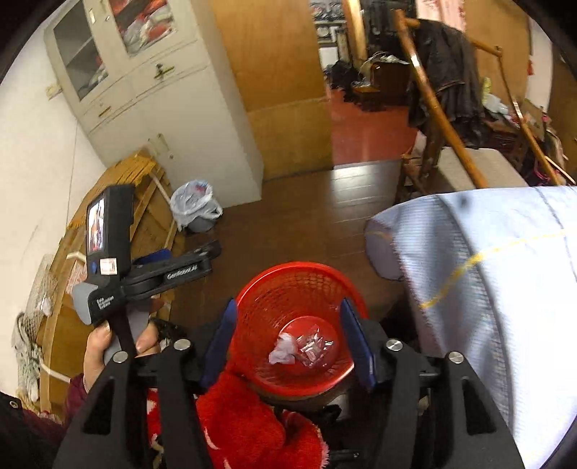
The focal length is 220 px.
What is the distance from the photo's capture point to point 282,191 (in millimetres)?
1390

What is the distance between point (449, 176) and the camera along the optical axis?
20.58 inches

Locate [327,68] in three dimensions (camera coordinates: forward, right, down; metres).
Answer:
(2.879, 0.646, -3.051)

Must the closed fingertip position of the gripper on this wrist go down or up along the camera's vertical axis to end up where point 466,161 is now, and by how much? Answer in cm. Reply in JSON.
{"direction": "up", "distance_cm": 23.4}

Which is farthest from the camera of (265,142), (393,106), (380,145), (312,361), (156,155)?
(393,106)

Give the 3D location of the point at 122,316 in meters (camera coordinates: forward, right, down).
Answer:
(0.150, -0.150, 0.063)

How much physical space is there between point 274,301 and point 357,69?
11.645ft

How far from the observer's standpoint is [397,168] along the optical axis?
1.392 m

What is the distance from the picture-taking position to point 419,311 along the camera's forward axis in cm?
16.8

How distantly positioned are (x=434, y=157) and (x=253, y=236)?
3.104 feet

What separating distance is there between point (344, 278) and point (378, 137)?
2.064 m

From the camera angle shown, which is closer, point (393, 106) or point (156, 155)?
point (156, 155)

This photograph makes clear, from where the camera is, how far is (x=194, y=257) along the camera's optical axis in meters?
0.185

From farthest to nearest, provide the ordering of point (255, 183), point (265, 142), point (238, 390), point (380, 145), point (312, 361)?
point (380, 145) > point (265, 142) > point (255, 183) > point (312, 361) > point (238, 390)

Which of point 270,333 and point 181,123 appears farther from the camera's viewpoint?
point 181,123

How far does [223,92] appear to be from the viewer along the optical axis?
31.39 inches

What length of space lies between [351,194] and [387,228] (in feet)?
3.814

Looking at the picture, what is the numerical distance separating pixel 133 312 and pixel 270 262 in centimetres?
91.5

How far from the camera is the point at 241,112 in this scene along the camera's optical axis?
1113 millimetres

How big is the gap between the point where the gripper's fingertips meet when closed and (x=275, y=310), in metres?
0.311

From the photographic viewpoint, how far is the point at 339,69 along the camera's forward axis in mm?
2648

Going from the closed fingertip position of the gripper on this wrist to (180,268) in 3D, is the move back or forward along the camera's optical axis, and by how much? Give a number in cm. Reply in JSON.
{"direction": "forward", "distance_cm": 4.8}

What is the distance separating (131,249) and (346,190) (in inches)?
47.42

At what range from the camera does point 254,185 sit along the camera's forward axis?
1261mm

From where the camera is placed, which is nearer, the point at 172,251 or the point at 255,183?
the point at 172,251

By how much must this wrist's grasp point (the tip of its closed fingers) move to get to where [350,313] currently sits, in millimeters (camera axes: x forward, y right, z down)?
(-30, 27, -5)

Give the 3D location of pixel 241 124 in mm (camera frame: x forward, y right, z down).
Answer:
(1075, -266, -668)
